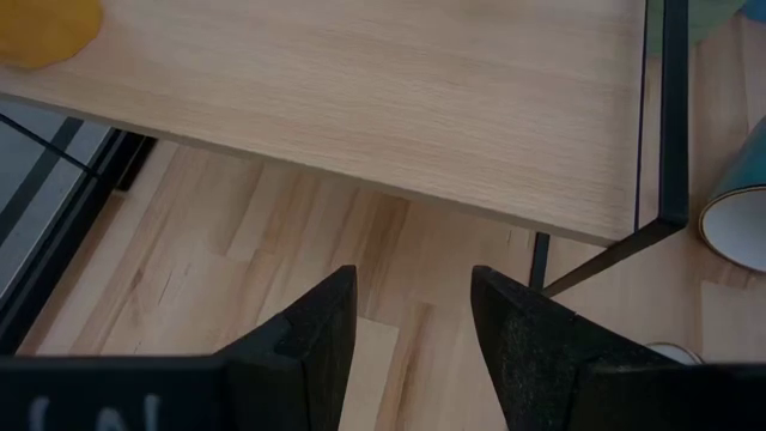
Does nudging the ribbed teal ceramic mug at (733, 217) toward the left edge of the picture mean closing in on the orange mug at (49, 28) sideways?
yes

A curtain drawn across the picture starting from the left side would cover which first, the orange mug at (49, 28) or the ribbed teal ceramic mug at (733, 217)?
the orange mug

